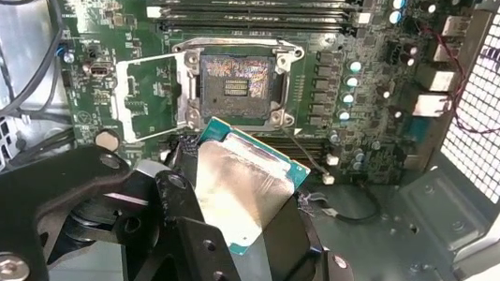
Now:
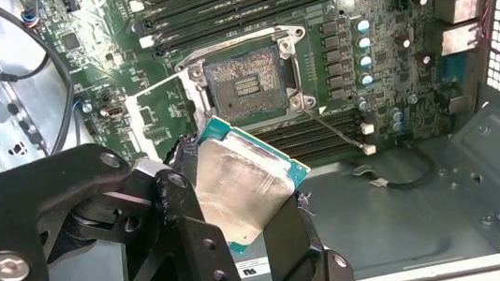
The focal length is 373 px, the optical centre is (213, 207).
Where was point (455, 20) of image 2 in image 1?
[431, 87]
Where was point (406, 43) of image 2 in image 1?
[386, 94]
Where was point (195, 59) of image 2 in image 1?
[194, 45]
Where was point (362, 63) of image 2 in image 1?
[345, 100]
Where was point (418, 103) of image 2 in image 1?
[379, 150]
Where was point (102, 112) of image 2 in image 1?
[84, 68]
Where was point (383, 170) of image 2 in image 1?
[335, 202]
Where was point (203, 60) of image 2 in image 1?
[202, 49]
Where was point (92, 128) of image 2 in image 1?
[68, 80]
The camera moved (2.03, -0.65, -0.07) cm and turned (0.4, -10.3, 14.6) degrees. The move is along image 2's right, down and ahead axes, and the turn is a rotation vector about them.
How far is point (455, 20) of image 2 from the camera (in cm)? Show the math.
Same point in image 1: (431, 87)
Lens distortion: small
With the camera's turn undone = (431, 87) rotated by (-0.4, 10.3, -14.6) degrees = (487, 8)
Shift in x = 487 - 455 = 32 px
Pixels from centre = 487 - 213 = 274 px
Depth = (focal length × move right - pixels from centre × move ahead) / shift = (373 × 2.03 - 274 × (-0.07)) / 32 = (757.19 - (-19.18)) / 32 = 776.37 / 32 = 24.3 cm
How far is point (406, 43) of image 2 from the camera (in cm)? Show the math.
Same point in image 1: (386, 94)
Lens distortion: small
With the camera's turn undone = (386, 94) rotated by (-0.4, 10.3, -14.6) degrees = (435, 33)
Shift in x = 435 - 406 = 29 px
Pixels from centre = 435 - 213 = 222 px
Depth = (focal length × move right - pixels from centre × move ahead) / shift = (373 × 2.03 - 222 × (-0.07)) / 29 = (757.19 - (-15.54)) / 29 = 772.73 / 29 = 26.6 cm
